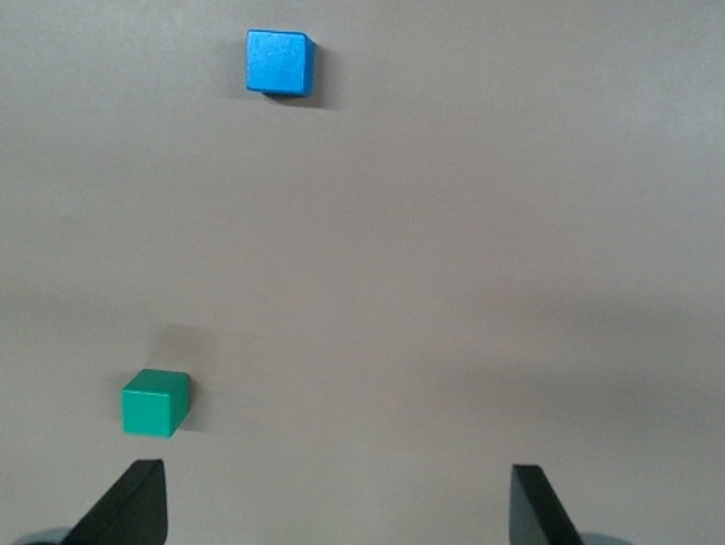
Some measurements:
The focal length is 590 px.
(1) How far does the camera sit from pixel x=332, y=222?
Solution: I'd estimate 0.573 m.
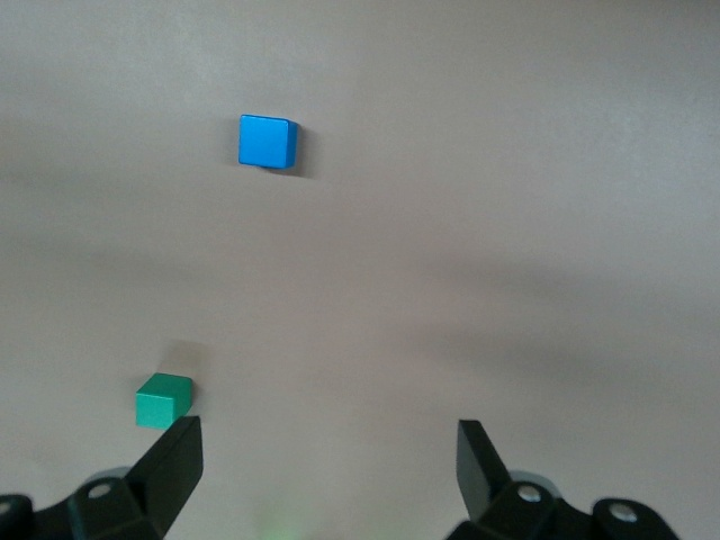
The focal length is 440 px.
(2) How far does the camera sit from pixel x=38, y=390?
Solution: I'd estimate 0.592 m.
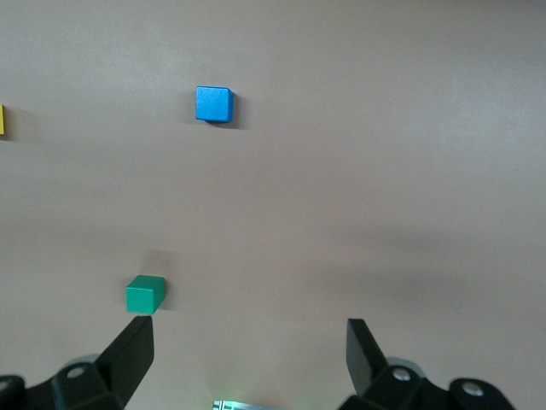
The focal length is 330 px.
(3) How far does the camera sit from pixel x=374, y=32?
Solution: I'd estimate 0.513 m.
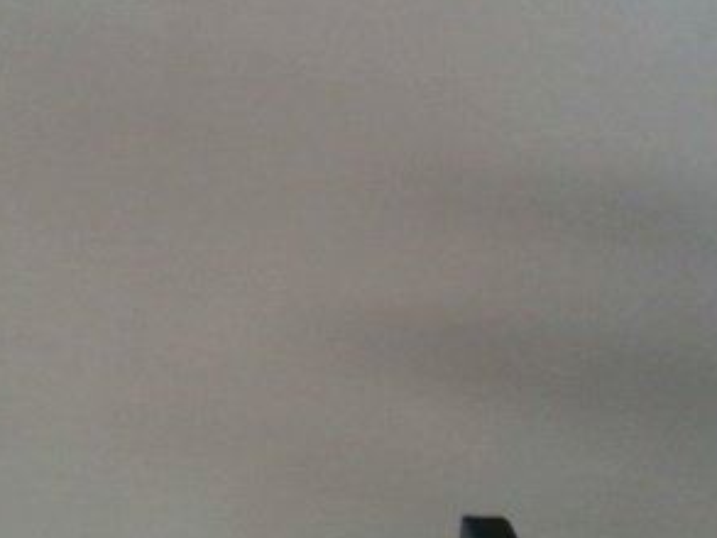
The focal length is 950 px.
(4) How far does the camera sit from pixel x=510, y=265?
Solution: I'd estimate 0.543 m.
